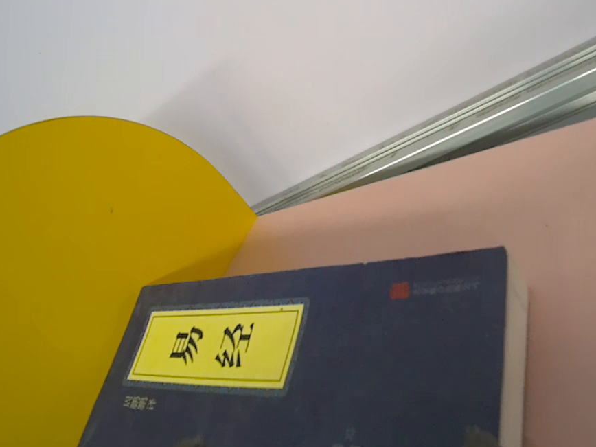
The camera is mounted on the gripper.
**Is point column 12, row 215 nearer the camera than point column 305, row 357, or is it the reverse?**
point column 305, row 357

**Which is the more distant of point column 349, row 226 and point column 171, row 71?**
point column 171, row 71

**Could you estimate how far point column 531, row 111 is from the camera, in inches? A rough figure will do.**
10 inches

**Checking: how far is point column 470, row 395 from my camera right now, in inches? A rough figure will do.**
5 inches

